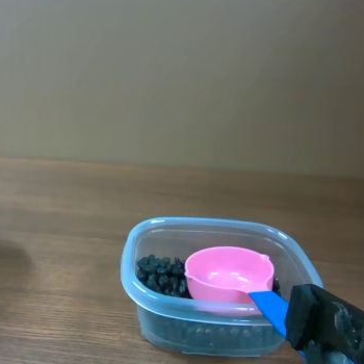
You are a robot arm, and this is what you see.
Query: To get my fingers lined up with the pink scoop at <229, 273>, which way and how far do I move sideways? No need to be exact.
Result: Just about 86 mm to the right.
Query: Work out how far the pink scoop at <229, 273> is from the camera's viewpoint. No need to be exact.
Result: Somewhere near 309 mm.
